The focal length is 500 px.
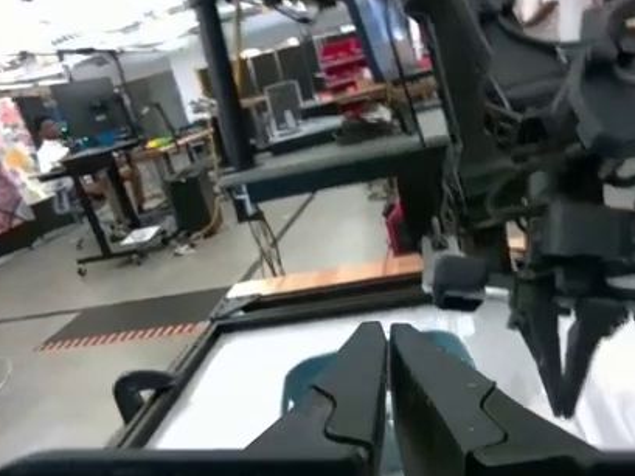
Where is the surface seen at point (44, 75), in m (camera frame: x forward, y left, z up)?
(5.213, 2.738, 1.632)

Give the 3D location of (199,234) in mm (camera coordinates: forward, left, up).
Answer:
(4219, 971, 21)

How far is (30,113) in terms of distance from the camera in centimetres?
524.1

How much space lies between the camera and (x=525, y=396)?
16.14 inches

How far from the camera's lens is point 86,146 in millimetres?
3963

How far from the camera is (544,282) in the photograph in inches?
12.99

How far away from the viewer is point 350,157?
3.020 ft

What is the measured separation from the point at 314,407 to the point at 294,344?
1.768 ft

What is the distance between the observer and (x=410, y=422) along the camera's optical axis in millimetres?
82

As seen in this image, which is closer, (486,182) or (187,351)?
(486,182)

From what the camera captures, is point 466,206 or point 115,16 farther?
point 115,16

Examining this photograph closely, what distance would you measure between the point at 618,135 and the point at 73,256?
5201mm

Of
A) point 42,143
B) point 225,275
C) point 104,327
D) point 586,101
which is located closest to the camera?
point 586,101

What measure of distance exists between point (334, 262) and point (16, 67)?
13.694 feet

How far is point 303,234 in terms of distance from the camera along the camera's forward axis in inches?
147.84

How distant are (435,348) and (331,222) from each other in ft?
12.441

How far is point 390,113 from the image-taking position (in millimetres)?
1077

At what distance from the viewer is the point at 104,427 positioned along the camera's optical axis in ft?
6.733

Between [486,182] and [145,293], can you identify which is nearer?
[486,182]

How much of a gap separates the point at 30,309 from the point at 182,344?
181.2 cm

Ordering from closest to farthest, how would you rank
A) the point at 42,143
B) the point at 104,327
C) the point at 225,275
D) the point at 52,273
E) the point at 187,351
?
1. the point at 187,351
2. the point at 104,327
3. the point at 225,275
4. the point at 52,273
5. the point at 42,143

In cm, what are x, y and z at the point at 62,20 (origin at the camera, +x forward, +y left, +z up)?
(505.3, 246.8, 210.7)

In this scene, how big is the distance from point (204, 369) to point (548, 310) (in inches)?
16.00
